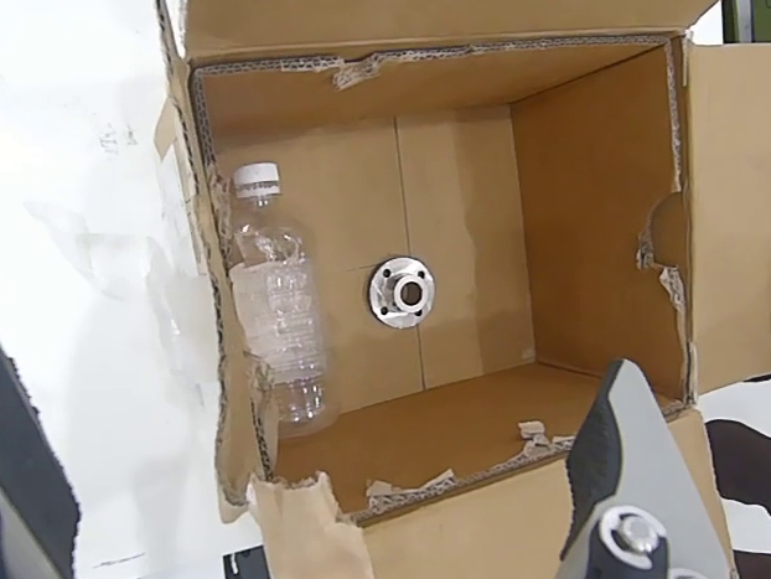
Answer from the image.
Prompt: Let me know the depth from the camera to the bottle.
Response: About 15.5 inches from the camera.

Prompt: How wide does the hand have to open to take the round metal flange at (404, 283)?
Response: Somewhere near 2.1 inches.

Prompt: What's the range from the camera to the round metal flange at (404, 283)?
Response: I'd say 18.3 inches.

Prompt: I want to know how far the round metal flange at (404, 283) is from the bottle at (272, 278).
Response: Roughly 4.8 inches in a straight line.

